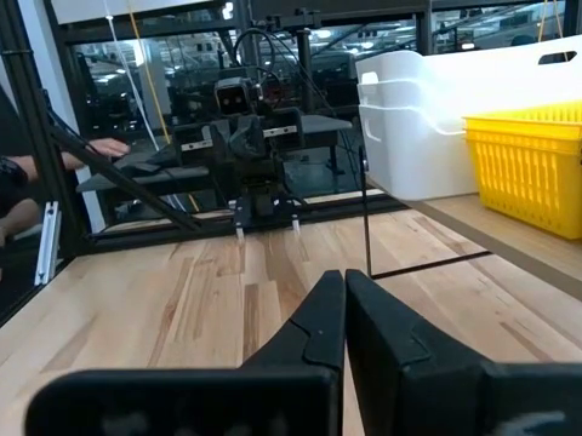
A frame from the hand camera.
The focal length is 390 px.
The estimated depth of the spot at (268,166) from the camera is 0.727 m.
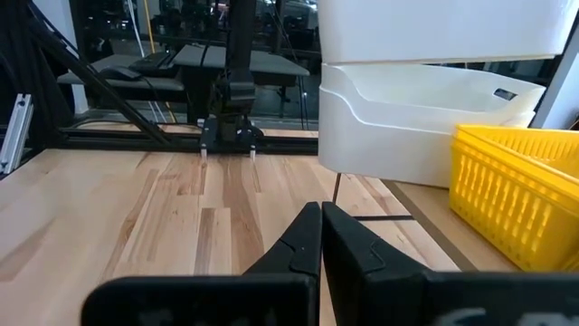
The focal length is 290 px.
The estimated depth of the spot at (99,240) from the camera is 0.376 m.
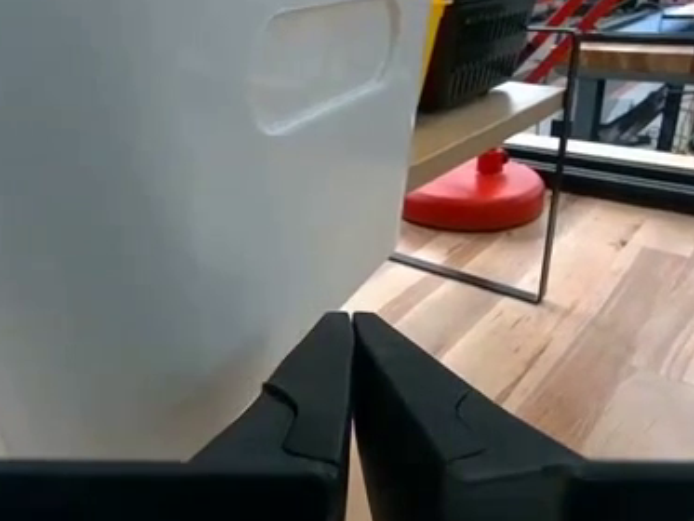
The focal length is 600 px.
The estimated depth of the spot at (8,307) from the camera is 0.097 m.
